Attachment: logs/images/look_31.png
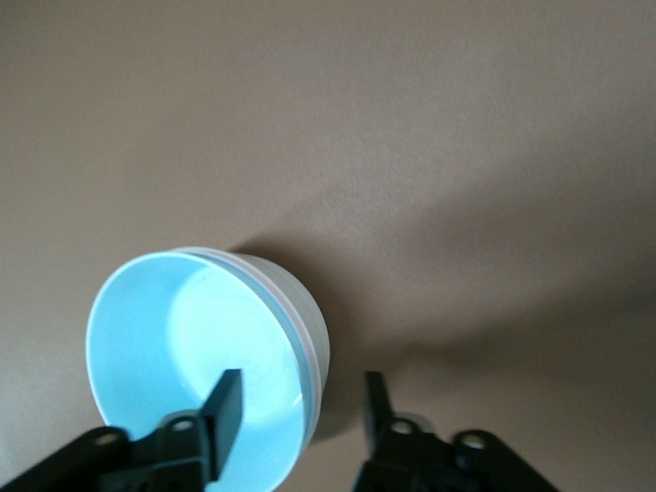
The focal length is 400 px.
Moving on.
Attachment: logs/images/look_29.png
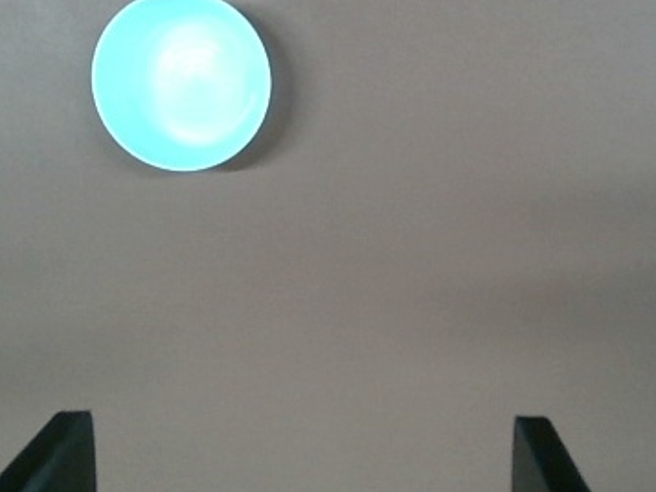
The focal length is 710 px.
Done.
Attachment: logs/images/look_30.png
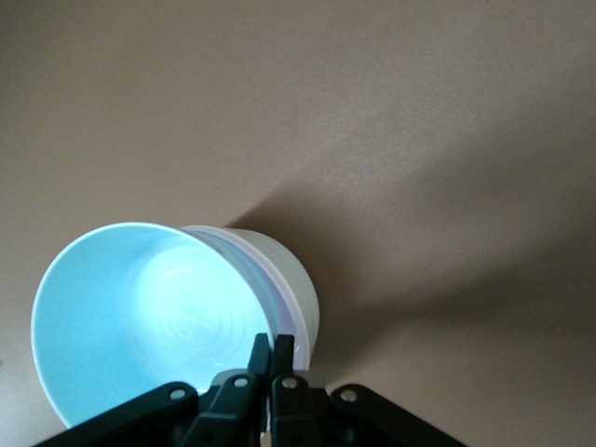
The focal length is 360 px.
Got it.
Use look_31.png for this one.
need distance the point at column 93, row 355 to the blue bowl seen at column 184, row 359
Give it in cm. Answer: I'd say 5.1 cm.
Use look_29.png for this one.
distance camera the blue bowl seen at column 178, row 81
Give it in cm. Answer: Looks like 50.5 cm.
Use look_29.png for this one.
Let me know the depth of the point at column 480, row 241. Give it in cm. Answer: 52.6 cm, roughly.
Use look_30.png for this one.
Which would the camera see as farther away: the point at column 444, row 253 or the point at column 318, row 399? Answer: The point at column 444, row 253, I'd say.
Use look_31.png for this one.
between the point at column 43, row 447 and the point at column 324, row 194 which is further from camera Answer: I think the point at column 43, row 447.
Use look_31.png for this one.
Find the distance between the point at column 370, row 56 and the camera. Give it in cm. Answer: About 19.3 cm from the camera.
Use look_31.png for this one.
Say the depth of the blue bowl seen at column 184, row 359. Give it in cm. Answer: It's 23.1 cm away.
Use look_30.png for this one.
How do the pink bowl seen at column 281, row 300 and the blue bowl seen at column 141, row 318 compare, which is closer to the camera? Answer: It's the pink bowl.
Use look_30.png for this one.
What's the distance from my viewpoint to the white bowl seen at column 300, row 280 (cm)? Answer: That's 19.9 cm.
